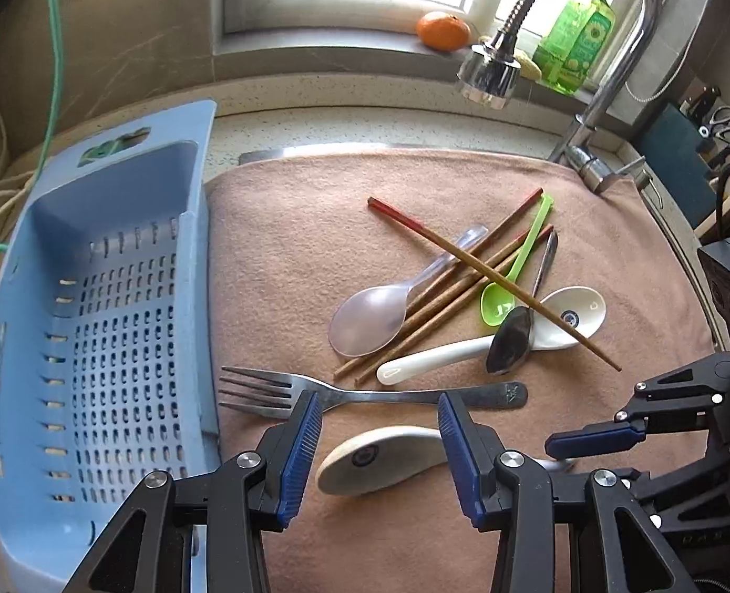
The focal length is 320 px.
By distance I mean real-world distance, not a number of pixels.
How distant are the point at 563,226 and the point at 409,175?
0.155m

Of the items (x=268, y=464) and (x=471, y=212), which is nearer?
(x=268, y=464)

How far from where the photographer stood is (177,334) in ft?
0.389

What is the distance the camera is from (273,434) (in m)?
0.090

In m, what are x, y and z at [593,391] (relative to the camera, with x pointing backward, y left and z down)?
(-0.186, -0.167, 0.068)

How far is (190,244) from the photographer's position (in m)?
0.139

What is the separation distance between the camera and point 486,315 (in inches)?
7.71

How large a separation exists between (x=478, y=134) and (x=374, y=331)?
36.5 centimetres

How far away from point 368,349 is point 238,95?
35.0cm

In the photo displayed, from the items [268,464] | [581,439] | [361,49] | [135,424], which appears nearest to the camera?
[268,464]

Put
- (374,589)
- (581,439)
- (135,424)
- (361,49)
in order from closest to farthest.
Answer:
(374,589) < (581,439) < (135,424) < (361,49)

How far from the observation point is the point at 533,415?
174mm

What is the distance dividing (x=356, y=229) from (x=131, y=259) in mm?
186

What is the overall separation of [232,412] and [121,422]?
0.096m

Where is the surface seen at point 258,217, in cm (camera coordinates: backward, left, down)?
(-21.3, 7.4, -5.5)

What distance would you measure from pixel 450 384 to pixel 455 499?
0.068 m

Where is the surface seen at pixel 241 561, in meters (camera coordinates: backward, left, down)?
(-0.043, 0.025, 0.050)

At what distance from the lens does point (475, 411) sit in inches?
6.79

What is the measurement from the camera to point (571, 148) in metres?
0.321

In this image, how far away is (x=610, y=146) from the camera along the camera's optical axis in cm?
49.5

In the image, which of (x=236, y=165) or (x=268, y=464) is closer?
(x=268, y=464)

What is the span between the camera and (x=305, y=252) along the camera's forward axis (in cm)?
20.5

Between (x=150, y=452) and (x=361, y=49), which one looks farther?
(x=361, y=49)
